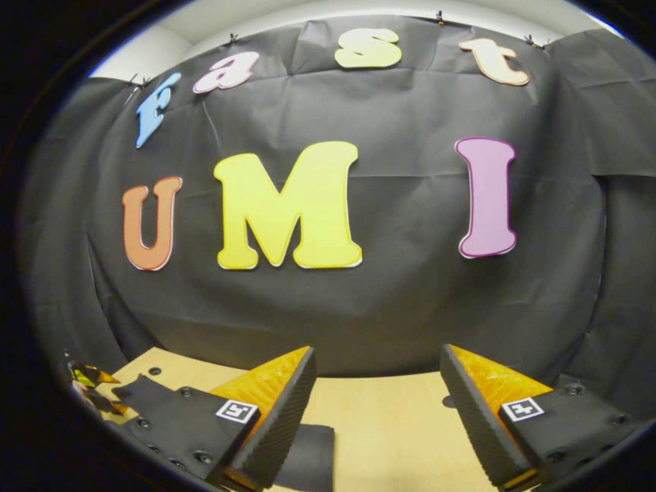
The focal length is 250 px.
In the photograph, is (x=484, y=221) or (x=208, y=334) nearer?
(x=484, y=221)

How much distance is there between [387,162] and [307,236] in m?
0.270

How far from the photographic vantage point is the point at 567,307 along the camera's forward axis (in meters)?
0.454

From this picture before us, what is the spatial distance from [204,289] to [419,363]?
25.13 inches

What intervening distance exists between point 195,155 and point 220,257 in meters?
0.350

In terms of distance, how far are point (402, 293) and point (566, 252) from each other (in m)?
0.537

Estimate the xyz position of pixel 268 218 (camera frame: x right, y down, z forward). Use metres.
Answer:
(-0.144, -0.075, 0.567)

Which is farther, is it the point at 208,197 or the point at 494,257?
the point at 208,197

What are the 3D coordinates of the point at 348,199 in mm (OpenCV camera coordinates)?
(43, -120, 536)

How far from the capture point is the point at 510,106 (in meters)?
0.449

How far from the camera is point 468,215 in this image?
48.5 centimetres

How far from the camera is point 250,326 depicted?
1.962 feet

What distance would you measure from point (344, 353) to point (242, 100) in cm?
85.6

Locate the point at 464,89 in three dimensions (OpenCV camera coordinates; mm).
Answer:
(359, -529, 477)

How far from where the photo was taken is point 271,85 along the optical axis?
565mm

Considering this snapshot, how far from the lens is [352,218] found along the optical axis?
53.9 centimetres

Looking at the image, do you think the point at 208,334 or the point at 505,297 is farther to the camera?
the point at 208,334

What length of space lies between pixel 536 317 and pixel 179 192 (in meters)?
1.136

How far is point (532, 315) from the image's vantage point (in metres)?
0.488

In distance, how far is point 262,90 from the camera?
0.565m

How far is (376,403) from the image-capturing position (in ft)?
1.465
